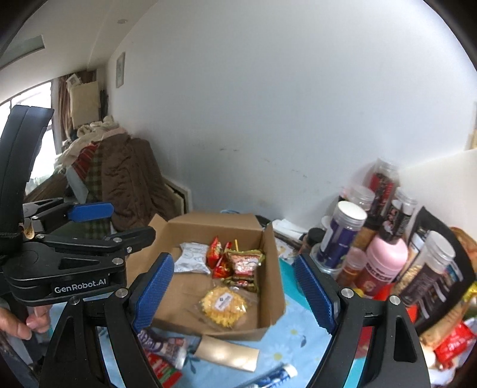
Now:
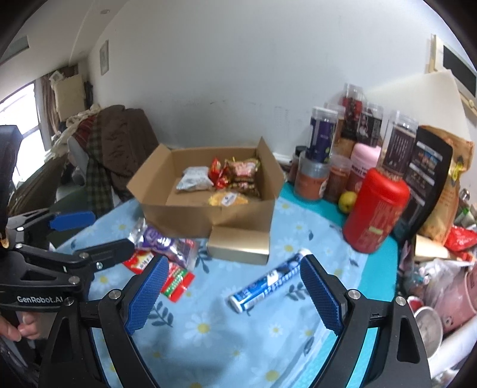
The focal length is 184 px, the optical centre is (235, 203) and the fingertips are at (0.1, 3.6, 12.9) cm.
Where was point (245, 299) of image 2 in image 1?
out of view
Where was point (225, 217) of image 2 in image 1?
[216, 333]
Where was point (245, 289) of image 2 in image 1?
out of view
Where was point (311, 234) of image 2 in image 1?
[305, 341]
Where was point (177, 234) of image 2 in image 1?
[168, 331]
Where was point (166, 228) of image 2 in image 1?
[157, 328]
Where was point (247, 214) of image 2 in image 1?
[239, 334]
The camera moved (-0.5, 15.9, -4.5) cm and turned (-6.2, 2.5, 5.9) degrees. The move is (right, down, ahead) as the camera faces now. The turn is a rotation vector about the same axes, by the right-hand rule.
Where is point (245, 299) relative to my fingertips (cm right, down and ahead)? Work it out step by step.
Match in image 1: out of view, so can't triangulate
Depth: about 21.8 cm
Right of the camera: about 1.4 cm
Down from the camera: about 12.6 cm
Offset = (right, down, depth) - fingertips = (1.4, 12.6, 21.8) - (0.1, 3.6, 12.9) = (1.3, 9.0, 8.9) cm
Between the fingers? no
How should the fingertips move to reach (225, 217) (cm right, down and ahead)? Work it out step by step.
Match in image 1: (216, 333)
Lens distortion: too large to triangulate
Depth: about 30.1 cm
Right of the camera = (x - centre x) * depth / focal length = (225 - 235) * 30.1 / 184 = -1.6 cm
Down from the camera = (y - centre y) * depth / focal length = (217 - 203) * 30.1 / 184 = 2.3 cm
Offset = (right, down, depth) - fingertips = (-1.6, 2.3, 30.1) - (0.1, 3.6, 12.9) = (-1.7, -1.3, 17.2) cm
Between the fingers? no
